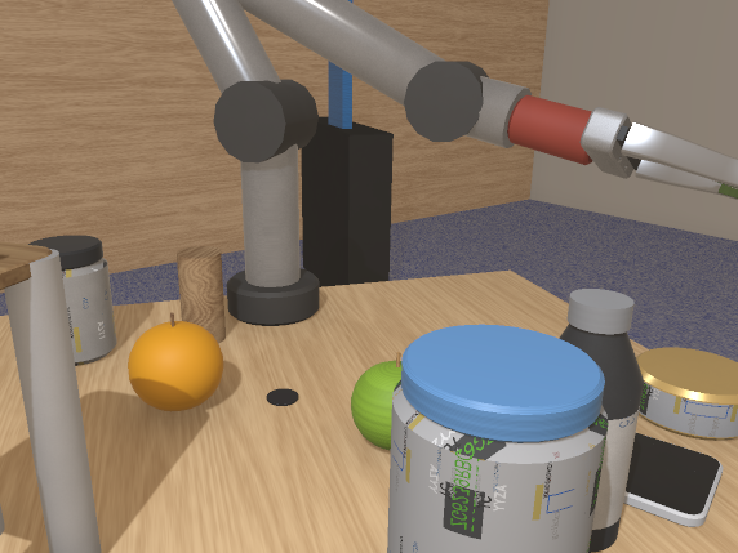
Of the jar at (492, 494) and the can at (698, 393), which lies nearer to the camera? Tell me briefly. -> I'd say the jar.
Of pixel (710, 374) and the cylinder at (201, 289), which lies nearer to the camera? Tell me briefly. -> I'd say pixel (710, 374).
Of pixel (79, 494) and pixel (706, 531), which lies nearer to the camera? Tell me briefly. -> I'd say pixel (79, 494).
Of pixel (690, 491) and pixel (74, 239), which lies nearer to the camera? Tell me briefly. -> I'd say pixel (690, 491).
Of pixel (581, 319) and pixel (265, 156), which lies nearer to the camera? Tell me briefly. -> I'd say pixel (581, 319).
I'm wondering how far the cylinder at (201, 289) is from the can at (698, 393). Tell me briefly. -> I get 39.5 cm.
